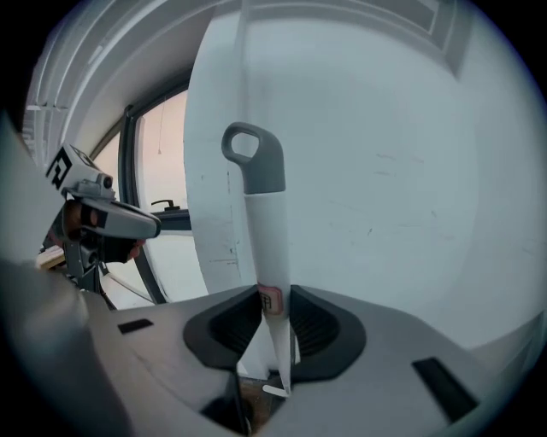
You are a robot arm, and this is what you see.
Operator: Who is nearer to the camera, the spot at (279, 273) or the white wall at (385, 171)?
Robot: The spot at (279, 273).
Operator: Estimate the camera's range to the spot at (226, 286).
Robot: 0.292 m.
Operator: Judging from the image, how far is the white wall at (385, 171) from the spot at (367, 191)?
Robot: 0.069 m.
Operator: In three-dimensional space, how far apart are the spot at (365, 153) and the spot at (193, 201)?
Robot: 0.385 m.
